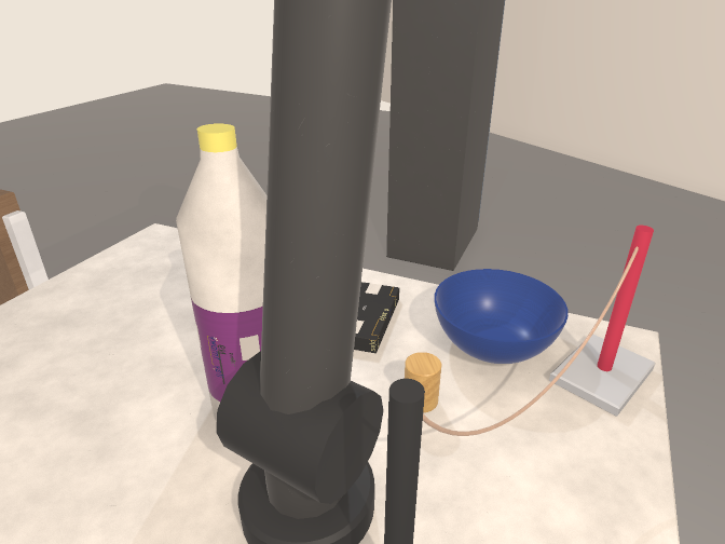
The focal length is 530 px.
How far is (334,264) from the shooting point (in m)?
0.353

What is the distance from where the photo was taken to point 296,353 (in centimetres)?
37.4

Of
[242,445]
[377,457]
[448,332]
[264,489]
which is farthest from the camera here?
[448,332]

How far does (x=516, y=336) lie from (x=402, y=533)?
0.410 metres

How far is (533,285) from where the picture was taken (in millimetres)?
714

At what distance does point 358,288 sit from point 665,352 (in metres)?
2.000

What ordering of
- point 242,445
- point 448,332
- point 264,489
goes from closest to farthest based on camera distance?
point 242,445 < point 264,489 < point 448,332

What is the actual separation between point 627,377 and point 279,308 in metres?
0.462

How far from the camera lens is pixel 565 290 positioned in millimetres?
2365

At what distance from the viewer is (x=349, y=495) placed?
0.461 meters

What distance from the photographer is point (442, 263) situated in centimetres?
252.4

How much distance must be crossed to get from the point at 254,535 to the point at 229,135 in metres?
0.327

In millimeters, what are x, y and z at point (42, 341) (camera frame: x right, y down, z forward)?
(-409, 89, 713)

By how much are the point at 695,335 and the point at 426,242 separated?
1.206m

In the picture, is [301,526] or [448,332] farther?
[448,332]

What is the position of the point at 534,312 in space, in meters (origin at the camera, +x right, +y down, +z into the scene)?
(0.236, 0.056, 0.711)

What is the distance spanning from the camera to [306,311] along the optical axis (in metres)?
0.362

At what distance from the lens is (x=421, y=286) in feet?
2.712

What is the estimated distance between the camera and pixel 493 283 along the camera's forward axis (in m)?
0.740

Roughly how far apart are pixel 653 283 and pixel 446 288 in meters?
2.126

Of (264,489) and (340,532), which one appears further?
(264,489)

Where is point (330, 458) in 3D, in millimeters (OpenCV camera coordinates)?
(-23, 135, 386)
